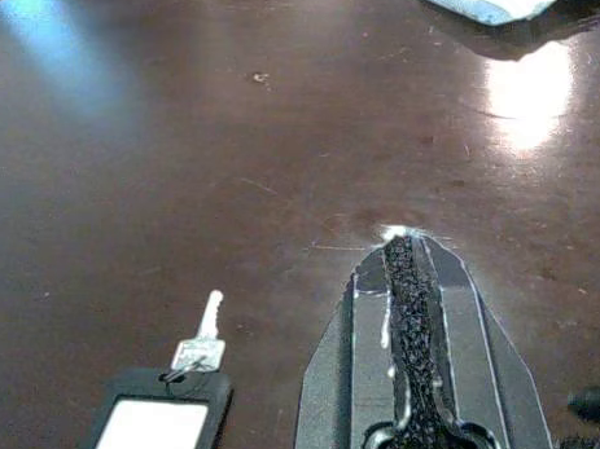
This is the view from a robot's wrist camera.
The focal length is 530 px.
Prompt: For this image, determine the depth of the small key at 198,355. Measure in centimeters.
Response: 28.3 cm

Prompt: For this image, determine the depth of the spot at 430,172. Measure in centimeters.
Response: 34.0 cm

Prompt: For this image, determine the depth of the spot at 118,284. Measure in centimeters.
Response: 33.4 cm

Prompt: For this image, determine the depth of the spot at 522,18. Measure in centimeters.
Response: 42.3 cm

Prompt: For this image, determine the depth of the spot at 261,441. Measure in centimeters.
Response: 24.3 cm

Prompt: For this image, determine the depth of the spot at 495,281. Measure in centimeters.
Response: 27.0 cm

